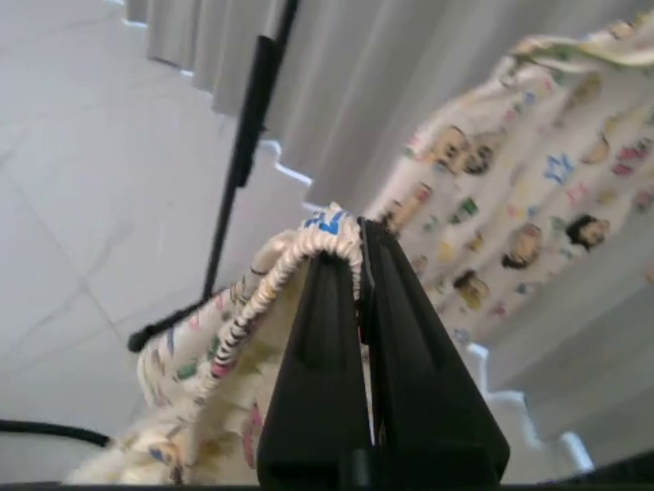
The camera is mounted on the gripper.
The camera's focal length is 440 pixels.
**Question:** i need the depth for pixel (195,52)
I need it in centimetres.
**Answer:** 164.9 centimetres.

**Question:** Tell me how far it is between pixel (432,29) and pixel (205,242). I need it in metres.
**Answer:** 0.827 metres.

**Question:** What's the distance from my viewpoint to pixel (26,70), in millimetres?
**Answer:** 1464 millimetres.

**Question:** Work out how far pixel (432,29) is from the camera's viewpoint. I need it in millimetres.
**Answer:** 1063 millimetres.

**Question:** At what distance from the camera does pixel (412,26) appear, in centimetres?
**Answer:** 108.8 centimetres.

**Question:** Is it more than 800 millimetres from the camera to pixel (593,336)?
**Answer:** Yes.

